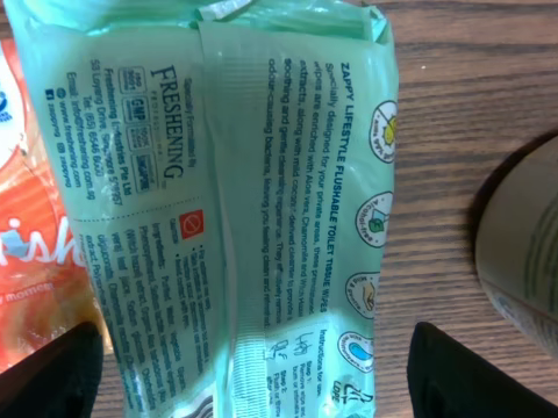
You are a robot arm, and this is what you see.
**Could you estimate how far pixel column 157, row 77 is from the camera? (in cm)**
~6.4 cm.

**Give me the range from the camera to pixel column 457, row 87. (in cm)**
~10.6 cm.

**How much distance separates the camera from pixel column 499, row 274? (in cm)**
~10.7 cm.

**Estimate the distance between the camera and pixel column 466, row 44. (in cm)**
~10.3 cm.

**distance camera pixel column 62, row 326
(in cm)**
~9.1 cm.

**How far does the camera sit from pixel column 149, row 152? (in cm)**
~6.6 cm.

**Camera distance of pixel column 314, row 113? (in cm)**
~7.2 cm.

**What's the distance between pixel column 314, row 113 and pixel column 466, row 44? (in cm)**
~5.9 cm.

